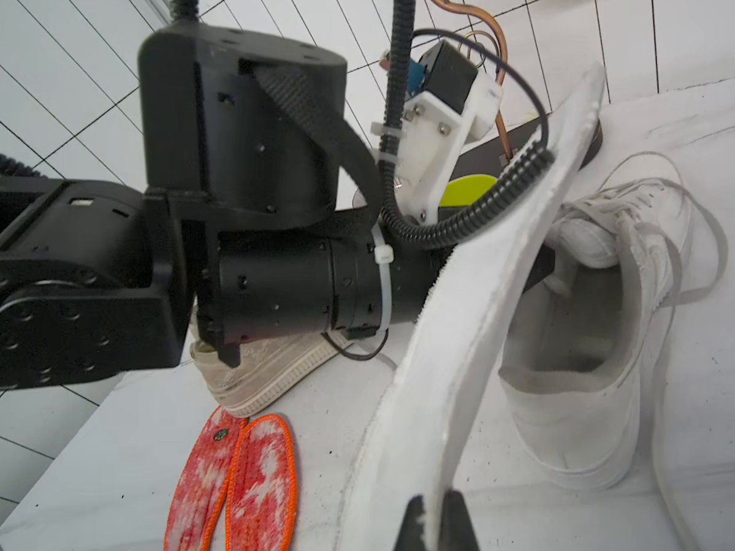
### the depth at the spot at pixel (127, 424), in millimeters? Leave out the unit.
621

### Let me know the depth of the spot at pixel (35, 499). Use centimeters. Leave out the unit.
61.6

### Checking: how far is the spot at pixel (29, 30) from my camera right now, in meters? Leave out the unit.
0.684

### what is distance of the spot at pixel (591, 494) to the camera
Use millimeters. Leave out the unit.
246

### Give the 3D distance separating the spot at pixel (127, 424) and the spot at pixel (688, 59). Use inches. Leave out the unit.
32.6

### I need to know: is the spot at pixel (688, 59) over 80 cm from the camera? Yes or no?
No.

